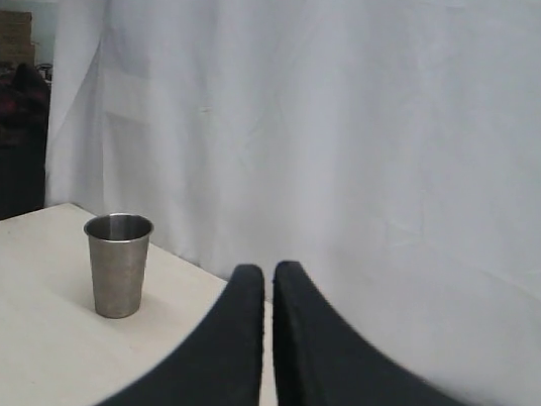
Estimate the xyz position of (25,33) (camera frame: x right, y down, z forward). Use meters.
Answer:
(-2.269, -1.568, 4.510)

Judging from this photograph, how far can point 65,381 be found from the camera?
0.565 metres

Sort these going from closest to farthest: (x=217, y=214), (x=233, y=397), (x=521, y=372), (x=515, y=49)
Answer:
(x=233, y=397) → (x=515, y=49) → (x=521, y=372) → (x=217, y=214)

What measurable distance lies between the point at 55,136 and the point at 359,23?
0.621 m

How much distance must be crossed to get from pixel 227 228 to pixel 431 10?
0.421 meters

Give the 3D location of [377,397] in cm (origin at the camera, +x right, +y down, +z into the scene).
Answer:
(1.3, 2.4, 6.3)

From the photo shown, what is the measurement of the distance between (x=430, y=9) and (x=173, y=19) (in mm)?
376

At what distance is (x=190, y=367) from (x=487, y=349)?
0.623 m

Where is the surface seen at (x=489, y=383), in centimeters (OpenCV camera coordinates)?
(26.1, 21.5, 62.3)

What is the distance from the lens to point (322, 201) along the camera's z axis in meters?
0.681

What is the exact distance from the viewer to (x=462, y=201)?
58.5cm

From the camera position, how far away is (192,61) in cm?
73.8

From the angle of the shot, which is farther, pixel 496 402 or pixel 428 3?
pixel 496 402

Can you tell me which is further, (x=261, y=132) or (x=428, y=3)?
(x=261, y=132)

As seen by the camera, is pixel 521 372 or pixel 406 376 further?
pixel 521 372

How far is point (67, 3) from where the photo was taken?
2.726 feet

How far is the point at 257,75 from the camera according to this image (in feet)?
2.256

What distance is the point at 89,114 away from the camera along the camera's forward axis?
89.3 cm

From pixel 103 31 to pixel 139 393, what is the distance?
0.859 meters

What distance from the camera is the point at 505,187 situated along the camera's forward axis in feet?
1.831

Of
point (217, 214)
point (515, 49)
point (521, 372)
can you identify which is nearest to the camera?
point (515, 49)

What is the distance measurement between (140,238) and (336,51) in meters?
0.347

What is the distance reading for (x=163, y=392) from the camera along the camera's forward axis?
0.211 ft
